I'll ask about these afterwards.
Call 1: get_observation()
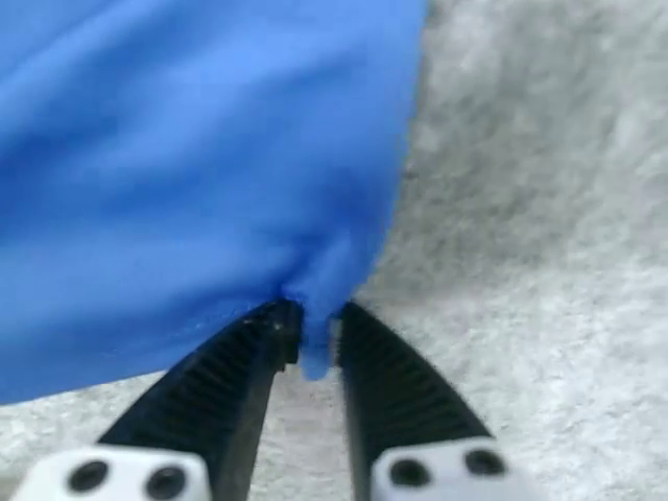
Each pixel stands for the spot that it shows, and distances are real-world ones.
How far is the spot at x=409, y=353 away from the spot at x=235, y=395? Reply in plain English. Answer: Roughly 39 millimeters.
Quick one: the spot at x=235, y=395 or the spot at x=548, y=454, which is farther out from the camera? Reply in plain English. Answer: the spot at x=548, y=454
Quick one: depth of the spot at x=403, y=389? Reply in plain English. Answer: It's 97 millimeters away.
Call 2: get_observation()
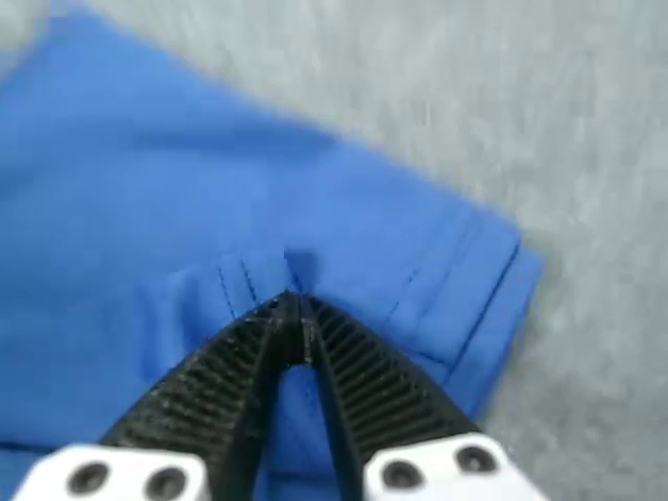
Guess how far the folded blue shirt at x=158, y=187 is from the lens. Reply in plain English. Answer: Its depth is about 156 millimeters.
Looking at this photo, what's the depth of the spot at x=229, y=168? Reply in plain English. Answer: The camera is 156 millimeters from the spot at x=229, y=168.
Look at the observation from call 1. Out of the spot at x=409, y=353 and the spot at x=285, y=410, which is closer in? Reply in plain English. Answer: Closer: the spot at x=409, y=353
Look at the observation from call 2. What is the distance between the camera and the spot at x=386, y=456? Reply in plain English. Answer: Somewhere near 77 millimeters.
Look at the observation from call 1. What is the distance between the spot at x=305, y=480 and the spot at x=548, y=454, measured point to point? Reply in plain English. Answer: Roughly 95 millimeters.
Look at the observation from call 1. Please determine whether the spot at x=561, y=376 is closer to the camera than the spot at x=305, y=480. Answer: yes
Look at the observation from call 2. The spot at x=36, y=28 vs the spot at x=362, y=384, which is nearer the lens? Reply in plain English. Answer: The nearer one is the spot at x=362, y=384.
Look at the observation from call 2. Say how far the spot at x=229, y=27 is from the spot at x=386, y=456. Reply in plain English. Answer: My estimate is 156 millimeters.
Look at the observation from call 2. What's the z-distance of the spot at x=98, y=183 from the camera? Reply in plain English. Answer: About 157 millimeters from the camera.
